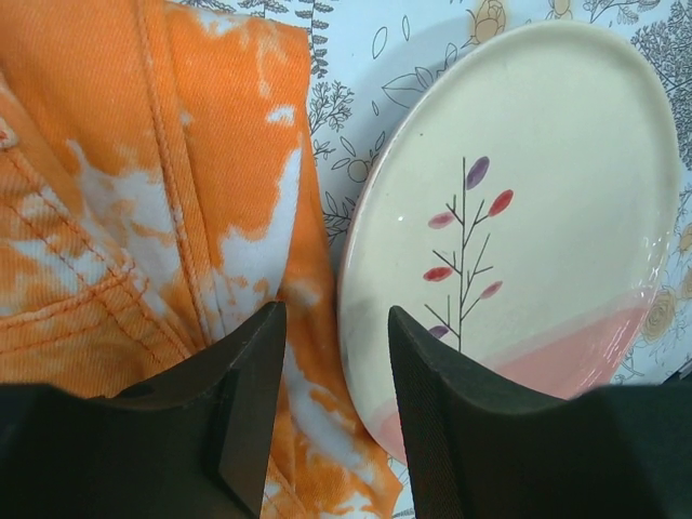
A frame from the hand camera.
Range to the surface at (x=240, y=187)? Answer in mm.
about 126 mm

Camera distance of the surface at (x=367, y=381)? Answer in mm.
about 169 mm

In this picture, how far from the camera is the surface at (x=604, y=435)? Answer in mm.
about 31 mm

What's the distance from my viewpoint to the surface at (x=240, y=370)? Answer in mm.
about 89 mm

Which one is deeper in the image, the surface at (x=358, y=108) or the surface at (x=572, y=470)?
the surface at (x=358, y=108)

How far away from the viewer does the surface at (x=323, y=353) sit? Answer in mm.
about 162 mm

